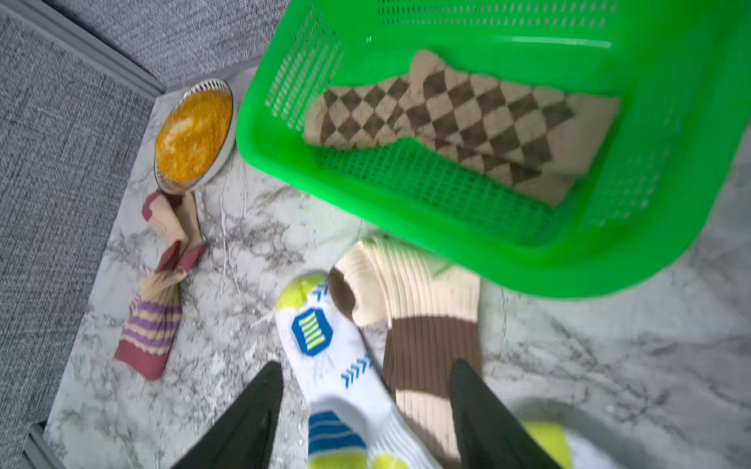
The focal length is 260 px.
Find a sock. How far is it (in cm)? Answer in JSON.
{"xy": [403, 285], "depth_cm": 27.2}
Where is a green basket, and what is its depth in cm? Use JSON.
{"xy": [655, 52], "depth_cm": 19.9}
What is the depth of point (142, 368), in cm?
37.9
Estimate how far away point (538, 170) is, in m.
0.230
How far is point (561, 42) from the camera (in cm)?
25.3
